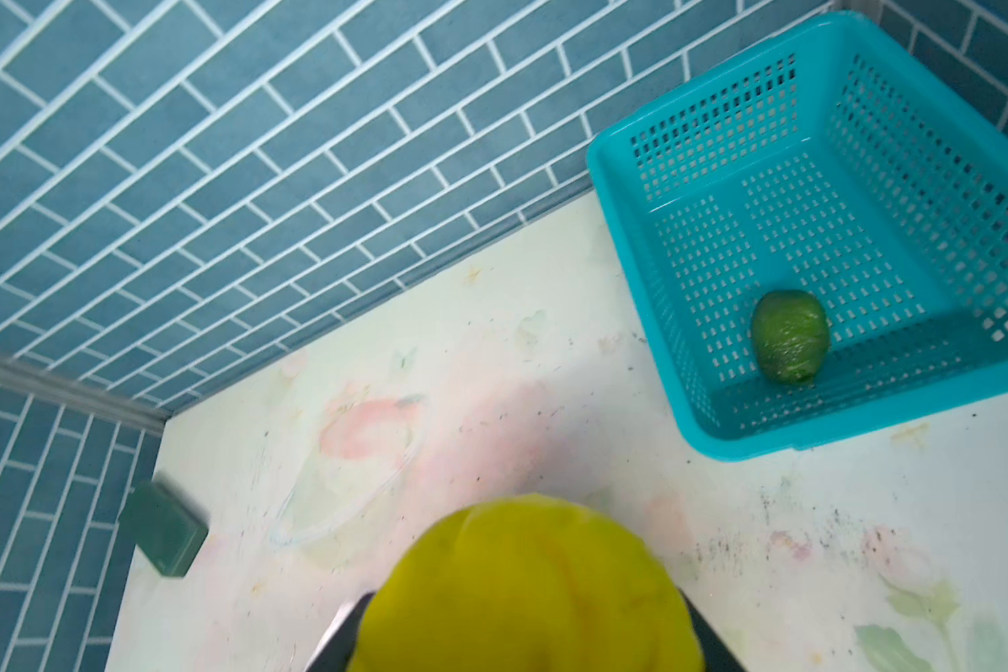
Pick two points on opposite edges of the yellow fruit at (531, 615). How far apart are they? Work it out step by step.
Actual size: about 5.5 cm
Edges: (364, 615), (688, 615)
Size in pixels = 688 - 364 = 324 px
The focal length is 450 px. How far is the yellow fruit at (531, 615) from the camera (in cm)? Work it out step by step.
Distance from the camera = focal length * actual size / size in pixels = 450 * 5.5 / 324 = 7.6 cm
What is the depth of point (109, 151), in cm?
48.1
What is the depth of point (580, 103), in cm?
53.6
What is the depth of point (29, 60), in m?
0.409
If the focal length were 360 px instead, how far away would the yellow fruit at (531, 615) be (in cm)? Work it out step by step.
Distance from the camera = focal length * actual size / size in pixels = 360 * 5.5 / 324 = 6.1 cm
